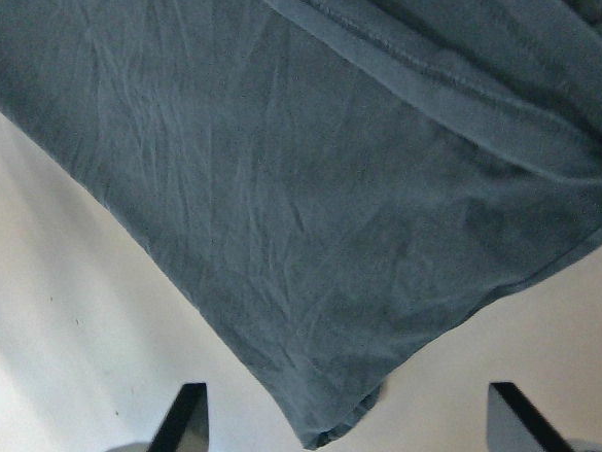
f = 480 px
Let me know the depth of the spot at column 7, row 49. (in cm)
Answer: 41 centimetres
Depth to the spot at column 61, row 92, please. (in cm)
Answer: 39 centimetres
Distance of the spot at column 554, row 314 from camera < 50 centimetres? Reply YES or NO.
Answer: YES
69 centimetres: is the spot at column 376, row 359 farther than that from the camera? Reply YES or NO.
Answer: NO
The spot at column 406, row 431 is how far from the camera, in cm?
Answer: 29 centimetres
